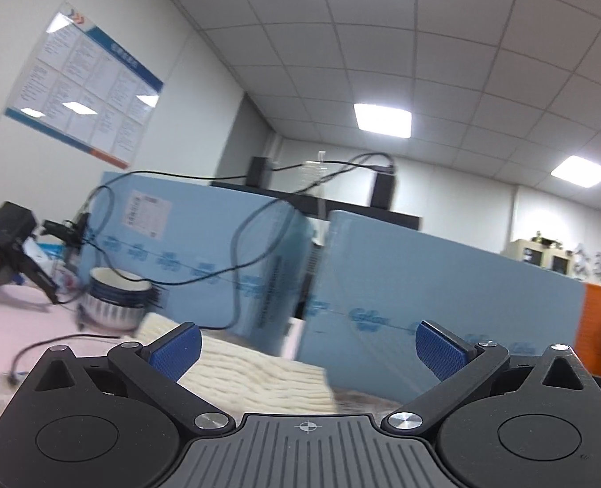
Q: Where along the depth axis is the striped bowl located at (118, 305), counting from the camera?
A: Estimated at 0.46 m.
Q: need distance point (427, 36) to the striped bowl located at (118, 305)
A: It comes to 2.40 m.
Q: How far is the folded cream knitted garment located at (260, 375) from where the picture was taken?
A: Somewhere near 0.35 m.
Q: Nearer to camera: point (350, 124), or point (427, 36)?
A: Closer: point (427, 36)
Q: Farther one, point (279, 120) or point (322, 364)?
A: Looks like point (279, 120).
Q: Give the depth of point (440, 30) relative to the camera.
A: Depth: 1.75 m.
